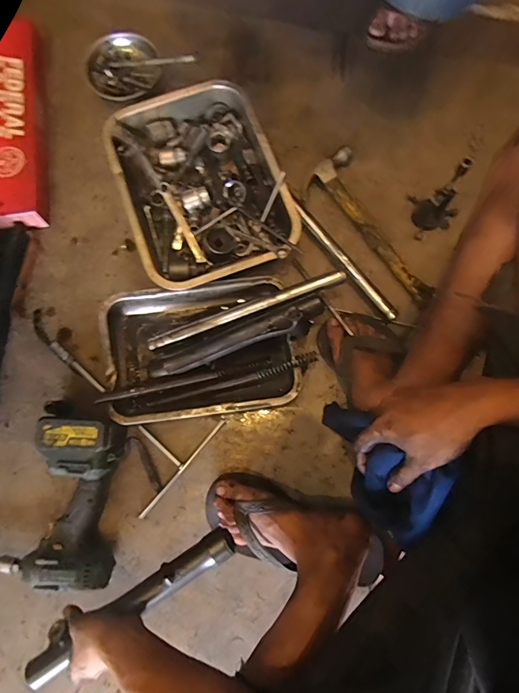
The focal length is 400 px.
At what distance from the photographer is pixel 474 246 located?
1.459 ft

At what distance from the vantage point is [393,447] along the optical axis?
1.333 feet

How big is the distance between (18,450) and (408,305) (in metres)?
0.720

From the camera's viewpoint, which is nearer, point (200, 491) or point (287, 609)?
point (287, 609)

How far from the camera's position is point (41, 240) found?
75.9 cm

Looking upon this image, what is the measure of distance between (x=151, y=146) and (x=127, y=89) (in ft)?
0.491

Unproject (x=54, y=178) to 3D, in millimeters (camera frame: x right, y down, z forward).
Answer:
(-395, -324, 781)

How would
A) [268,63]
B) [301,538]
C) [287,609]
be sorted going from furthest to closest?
[268,63] → [301,538] → [287,609]

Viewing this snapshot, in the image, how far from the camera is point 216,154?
2.521ft

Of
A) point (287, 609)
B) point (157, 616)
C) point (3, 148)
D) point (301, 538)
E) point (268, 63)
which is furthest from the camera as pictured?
point (268, 63)

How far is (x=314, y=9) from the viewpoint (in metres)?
0.891

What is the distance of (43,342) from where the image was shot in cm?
71.5

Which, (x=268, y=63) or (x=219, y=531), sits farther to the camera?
(x=268, y=63)

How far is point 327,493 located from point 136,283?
49.9cm

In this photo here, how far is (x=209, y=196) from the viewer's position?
744mm

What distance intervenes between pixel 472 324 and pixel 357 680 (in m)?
0.376

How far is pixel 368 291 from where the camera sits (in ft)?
2.294

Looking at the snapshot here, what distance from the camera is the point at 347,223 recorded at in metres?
0.747

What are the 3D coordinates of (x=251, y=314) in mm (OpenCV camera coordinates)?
(-13, -53, 665)

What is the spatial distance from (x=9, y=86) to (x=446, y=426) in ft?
3.168

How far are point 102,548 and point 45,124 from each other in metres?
0.780

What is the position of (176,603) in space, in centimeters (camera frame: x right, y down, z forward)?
(-13.1, 40.3, 63.7)

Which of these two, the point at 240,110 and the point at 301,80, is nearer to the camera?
the point at 240,110
